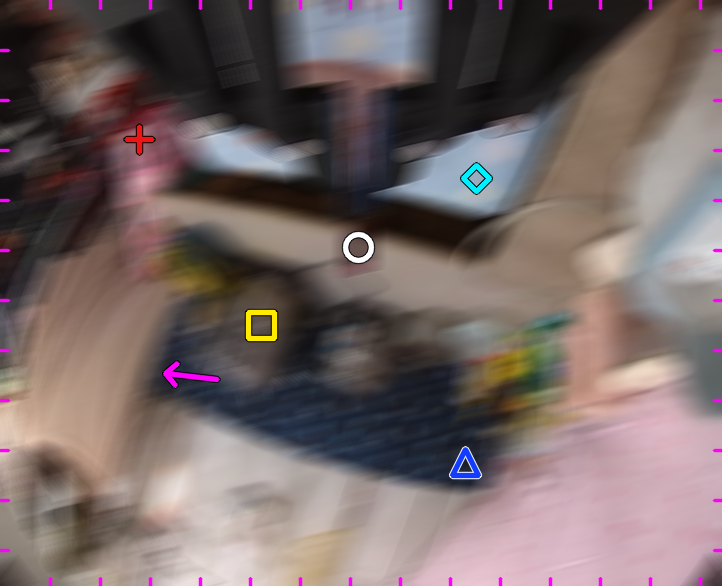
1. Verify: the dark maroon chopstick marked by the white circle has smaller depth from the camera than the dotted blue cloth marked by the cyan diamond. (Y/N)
Y
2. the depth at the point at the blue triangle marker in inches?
37.3 inches
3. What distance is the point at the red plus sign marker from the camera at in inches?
31.5 inches
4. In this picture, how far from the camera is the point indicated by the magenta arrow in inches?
41.1 inches
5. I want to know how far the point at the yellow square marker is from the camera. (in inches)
31.4 inches
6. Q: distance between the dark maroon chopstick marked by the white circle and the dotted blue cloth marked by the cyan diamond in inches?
17.2 inches
